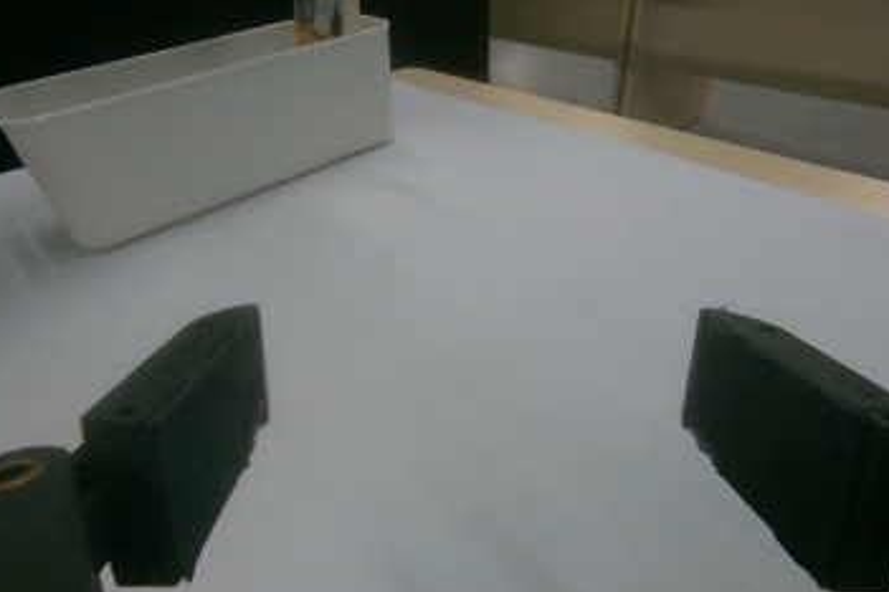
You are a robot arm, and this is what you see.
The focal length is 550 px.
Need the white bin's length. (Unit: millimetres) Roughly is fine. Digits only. 256
